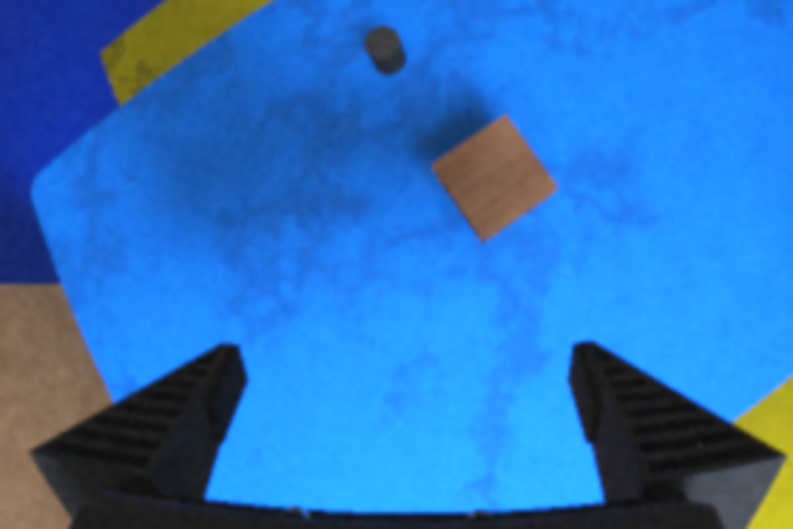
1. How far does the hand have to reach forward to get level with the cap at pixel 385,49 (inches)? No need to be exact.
6
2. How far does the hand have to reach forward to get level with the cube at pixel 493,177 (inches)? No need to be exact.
4
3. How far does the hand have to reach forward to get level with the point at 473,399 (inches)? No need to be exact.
4
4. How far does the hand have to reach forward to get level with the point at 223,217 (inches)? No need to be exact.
6
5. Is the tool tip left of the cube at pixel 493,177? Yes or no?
Yes.
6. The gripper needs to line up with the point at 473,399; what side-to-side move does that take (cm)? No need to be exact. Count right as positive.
+3
